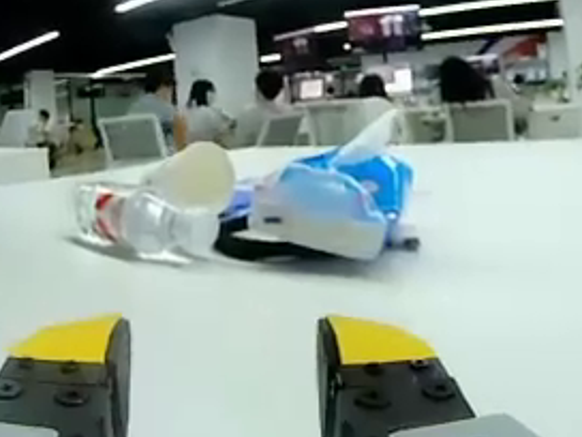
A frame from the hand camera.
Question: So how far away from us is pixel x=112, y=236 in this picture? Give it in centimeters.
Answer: Roughly 38.4cm from the viewpoint.

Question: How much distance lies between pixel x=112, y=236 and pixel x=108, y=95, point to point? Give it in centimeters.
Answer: Straight line: 497.7cm.

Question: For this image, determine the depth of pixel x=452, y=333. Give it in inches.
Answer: Estimated at 9.1in.

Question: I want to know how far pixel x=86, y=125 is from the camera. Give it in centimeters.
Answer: It's 471.8cm away.

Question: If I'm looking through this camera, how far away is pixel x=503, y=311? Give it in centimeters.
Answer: The camera is 24.4cm from pixel x=503, y=311.

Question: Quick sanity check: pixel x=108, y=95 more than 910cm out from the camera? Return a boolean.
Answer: false

